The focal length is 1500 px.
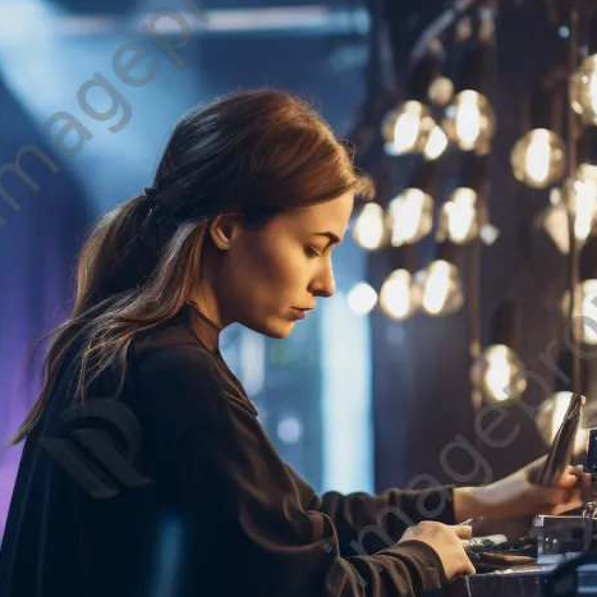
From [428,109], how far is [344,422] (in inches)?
383

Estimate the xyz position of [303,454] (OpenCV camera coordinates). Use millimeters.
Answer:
(45, 1405, 13475)

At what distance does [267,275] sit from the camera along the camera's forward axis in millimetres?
1797

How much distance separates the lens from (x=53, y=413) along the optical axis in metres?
1.66

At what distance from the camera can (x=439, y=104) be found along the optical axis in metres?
4.54

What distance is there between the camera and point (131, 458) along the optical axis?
5.18 feet

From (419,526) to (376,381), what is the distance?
4.56 meters

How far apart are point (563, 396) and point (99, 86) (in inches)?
368

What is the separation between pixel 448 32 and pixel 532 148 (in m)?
0.98

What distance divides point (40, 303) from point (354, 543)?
464 inches

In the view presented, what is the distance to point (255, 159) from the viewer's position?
5.80 feet

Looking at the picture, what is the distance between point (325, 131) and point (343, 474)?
458 inches

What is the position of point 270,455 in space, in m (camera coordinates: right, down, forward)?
(-0.03, 0.17, 1.57)

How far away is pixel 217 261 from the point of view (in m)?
1.79

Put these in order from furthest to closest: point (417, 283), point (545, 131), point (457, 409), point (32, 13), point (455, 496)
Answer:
point (32, 13) → point (457, 409) → point (417, 283) → point (545, 131) → point (455, 496)

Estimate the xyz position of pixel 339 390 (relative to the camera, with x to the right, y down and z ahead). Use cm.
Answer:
(37, 84, 1359)

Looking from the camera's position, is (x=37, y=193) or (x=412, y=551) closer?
(x=412, y=551)

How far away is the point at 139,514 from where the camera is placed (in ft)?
5.16

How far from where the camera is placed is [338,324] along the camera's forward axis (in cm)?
1363

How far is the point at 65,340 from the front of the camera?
5.86ft

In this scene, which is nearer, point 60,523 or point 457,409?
point 60,523

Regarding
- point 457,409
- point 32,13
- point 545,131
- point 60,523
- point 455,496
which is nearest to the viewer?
point 60,523

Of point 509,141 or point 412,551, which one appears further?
point 509,141
